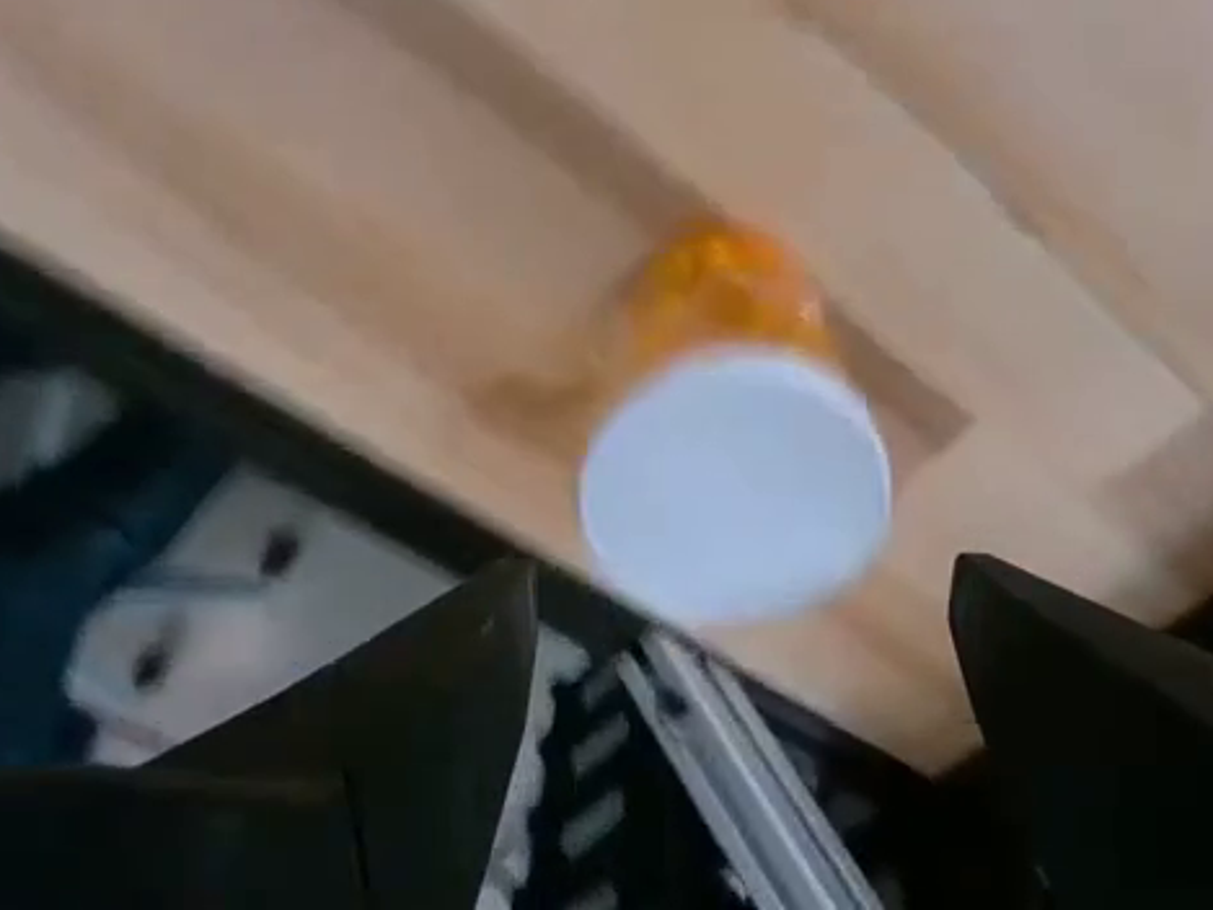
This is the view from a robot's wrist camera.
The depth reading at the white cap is 11.8 centimetres.
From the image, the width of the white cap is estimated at 4.4 centimetres.
